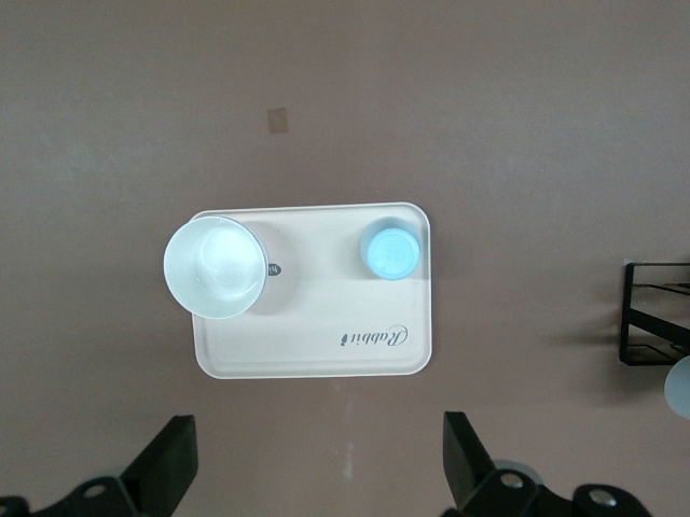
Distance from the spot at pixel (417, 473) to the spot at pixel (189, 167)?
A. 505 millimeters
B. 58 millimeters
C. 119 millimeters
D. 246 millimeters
A

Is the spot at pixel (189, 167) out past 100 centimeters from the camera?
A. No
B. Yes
A

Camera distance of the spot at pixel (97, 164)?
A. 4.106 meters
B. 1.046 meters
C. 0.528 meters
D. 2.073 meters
C

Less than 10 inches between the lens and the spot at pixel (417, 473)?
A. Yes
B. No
B

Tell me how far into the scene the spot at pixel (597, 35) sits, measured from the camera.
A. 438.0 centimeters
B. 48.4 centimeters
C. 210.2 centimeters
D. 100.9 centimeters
B

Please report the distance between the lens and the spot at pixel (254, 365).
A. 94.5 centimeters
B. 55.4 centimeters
B

